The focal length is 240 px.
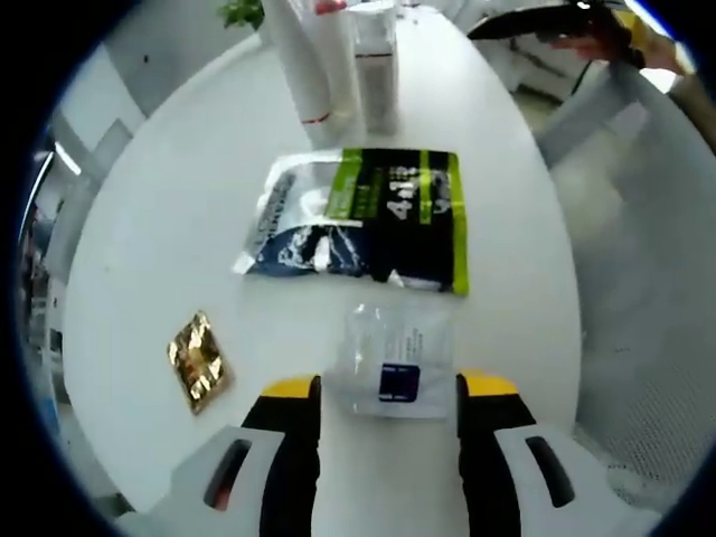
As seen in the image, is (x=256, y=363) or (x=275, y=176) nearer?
(x=256, y=363)

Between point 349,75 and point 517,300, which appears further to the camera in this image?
point 349,75

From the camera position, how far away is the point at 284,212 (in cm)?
16.1

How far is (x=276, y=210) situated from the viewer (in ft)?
0.531

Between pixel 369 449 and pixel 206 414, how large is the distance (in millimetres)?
124

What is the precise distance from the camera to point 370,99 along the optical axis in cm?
14.8

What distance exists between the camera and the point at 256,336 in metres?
0.136

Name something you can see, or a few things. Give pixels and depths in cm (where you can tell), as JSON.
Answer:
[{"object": "gold foil sachet", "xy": [198, 358], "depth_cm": 13.0}, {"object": "white table", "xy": [167, 213]}, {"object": "small clear sachet", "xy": [392, 364]}]

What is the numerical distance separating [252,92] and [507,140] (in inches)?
14.88

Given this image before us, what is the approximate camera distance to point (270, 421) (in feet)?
0.224

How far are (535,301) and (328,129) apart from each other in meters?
0.205

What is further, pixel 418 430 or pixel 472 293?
pixel 472 293

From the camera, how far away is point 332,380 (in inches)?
4.98

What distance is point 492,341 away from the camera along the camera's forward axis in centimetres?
12.8

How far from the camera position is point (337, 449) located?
0.112 metres

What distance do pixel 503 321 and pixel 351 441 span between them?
0.117 m

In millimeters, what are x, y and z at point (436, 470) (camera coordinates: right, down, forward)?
(34, 118, 104)

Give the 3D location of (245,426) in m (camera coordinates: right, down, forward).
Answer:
(-0.049, 0.055, 0.062)
